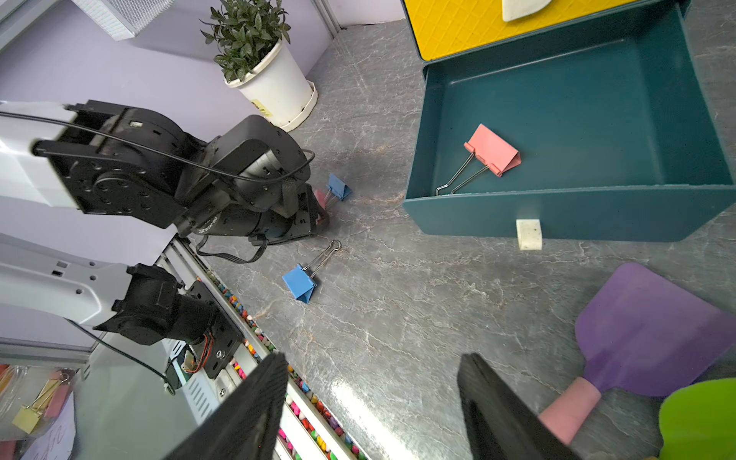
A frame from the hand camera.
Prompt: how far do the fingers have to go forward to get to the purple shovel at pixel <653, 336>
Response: The purple shovel at pixel <653, 336> is 84mm ahead.

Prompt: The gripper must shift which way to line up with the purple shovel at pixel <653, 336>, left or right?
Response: Right, judging by the image.

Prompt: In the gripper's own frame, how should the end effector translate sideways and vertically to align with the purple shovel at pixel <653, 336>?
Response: It's 222mm right and 77mm down.

